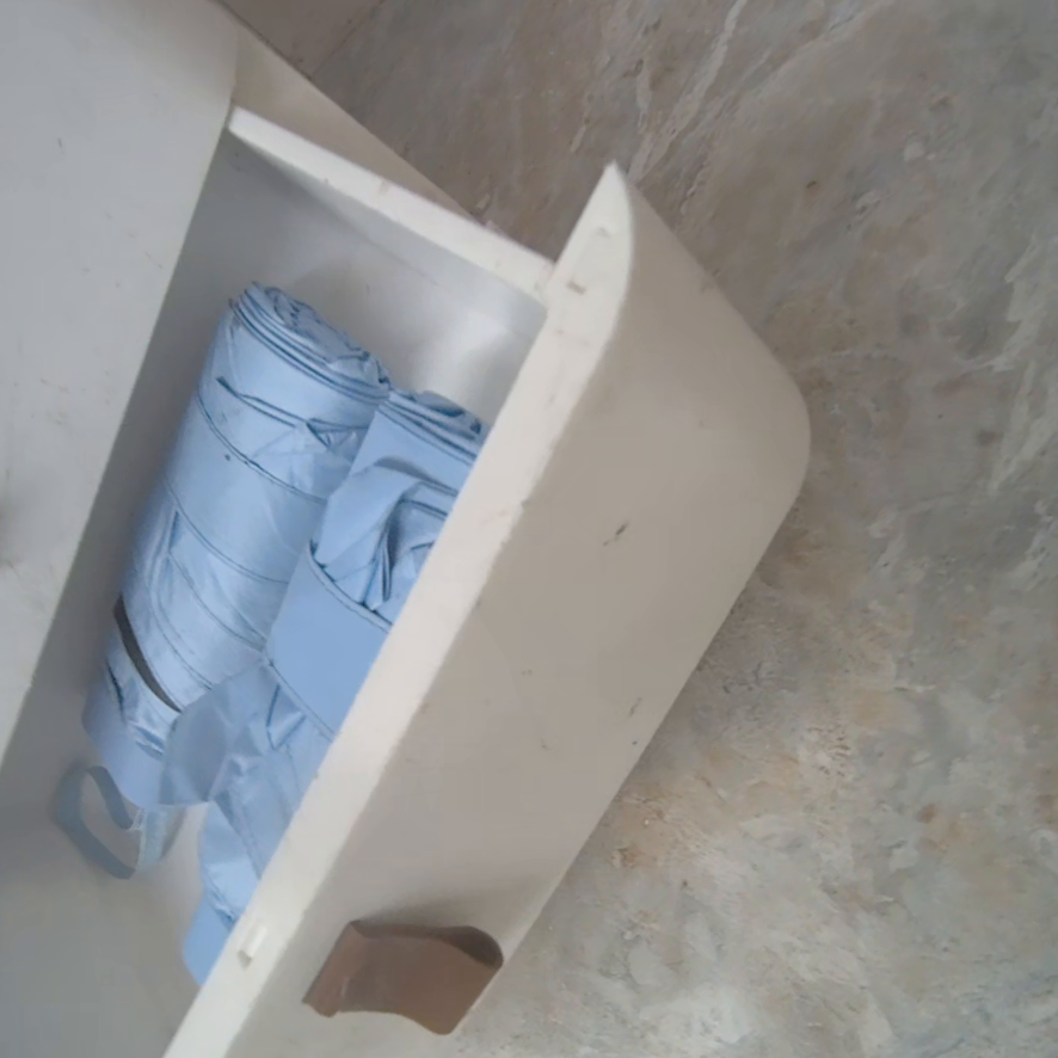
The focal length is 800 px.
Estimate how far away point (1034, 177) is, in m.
0.216
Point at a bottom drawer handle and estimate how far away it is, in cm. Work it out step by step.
Pixel: (411, 972)
Opposite edges: (397, 1014), (412, 927)
Span in the image = sqrt((412 - 397)^2 + (1014 - 927)^2) = 88 px
Real span ≈ 1.9 cm
Depth = focal length * real span / span in the image = 800 * 1.9 / 88 = 17.3 cm
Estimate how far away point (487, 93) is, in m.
0.382
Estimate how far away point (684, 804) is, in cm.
26.1
